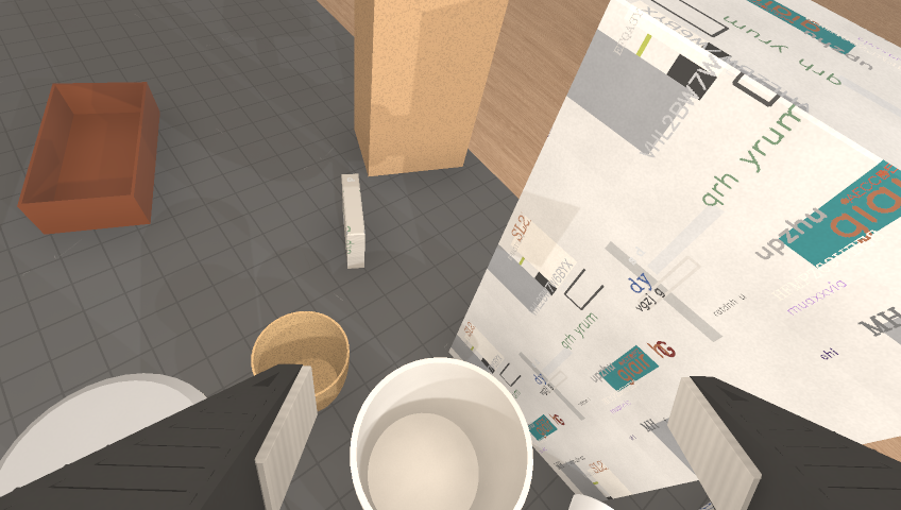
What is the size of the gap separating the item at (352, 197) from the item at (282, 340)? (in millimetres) 65 mm
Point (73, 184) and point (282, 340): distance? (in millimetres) 222 mm
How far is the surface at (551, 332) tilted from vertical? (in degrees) 0 deg
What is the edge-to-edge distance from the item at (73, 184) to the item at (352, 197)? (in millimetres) 139 mm
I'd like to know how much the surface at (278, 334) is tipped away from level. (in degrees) 87 deg
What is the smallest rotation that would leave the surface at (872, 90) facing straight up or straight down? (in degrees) 0 deg
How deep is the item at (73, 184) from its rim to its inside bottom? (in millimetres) 28 mm
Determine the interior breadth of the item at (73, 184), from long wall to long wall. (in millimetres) 61 mm
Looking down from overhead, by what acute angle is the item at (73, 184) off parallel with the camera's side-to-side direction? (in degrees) 74 deg
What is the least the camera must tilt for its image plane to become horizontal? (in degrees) 36 deg
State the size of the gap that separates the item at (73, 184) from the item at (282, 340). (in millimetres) 151 mm
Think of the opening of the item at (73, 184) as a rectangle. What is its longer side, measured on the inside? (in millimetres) 123 mm
